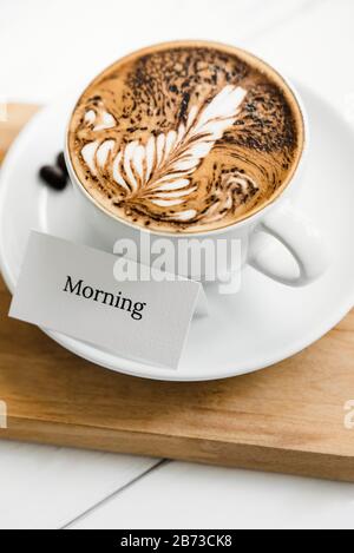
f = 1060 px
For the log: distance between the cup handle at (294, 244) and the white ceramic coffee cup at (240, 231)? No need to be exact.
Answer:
1 inch.
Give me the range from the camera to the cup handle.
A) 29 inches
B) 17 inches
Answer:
B
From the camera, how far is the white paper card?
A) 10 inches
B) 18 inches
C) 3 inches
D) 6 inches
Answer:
B
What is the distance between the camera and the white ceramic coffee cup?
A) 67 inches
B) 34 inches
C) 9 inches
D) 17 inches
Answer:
D
